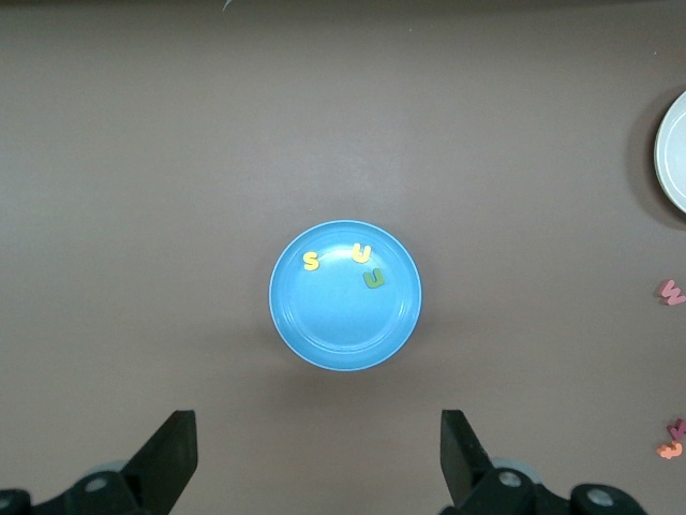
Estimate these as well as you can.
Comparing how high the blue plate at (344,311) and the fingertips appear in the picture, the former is higher.
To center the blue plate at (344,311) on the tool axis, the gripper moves 7 millimetres to the right and 39 millimetres down.
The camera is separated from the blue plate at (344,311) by 559 millimetres.
